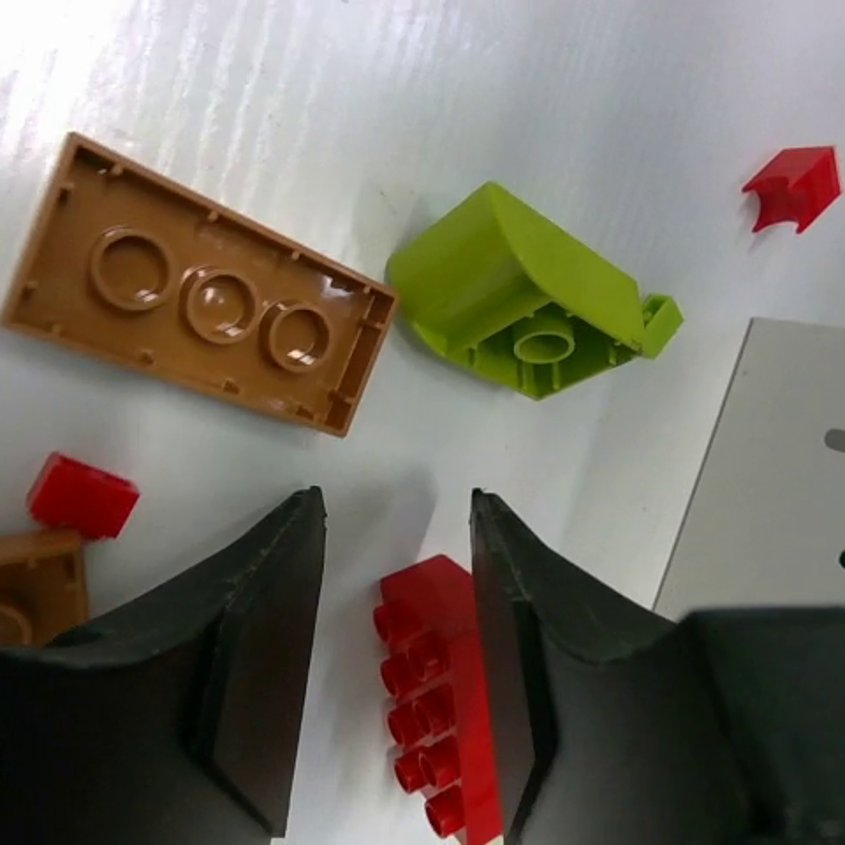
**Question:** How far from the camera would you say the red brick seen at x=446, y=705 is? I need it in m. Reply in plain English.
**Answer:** The estimated depth of the red brick seen at x=446, y=705 from the camera is 0.155 m.

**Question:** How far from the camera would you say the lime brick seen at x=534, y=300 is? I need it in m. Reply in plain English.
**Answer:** The estimated depth of the lime brick seen at x=534, y=300 from the camera is 0.132 m.

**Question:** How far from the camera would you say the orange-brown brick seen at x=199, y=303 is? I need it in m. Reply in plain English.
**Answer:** The estimated depth of the orange-brown brick seen at x=199, y=303 from the camera is 0.123 m.

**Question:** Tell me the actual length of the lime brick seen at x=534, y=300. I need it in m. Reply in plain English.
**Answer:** The span of the lime brick seen at x=534, y=300 along its longest direction is 0.052 m.

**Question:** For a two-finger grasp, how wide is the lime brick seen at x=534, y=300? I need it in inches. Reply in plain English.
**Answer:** The lime brick seen at x=534, y=300 is roughly 1.4 in across.

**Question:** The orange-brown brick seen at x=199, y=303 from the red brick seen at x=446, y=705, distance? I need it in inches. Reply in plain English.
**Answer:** In the real scene, the orange-brown brick seen at x=199, y=303 and the red brick seen at x=446, y=705 are separated by 4.0 in, point to point.

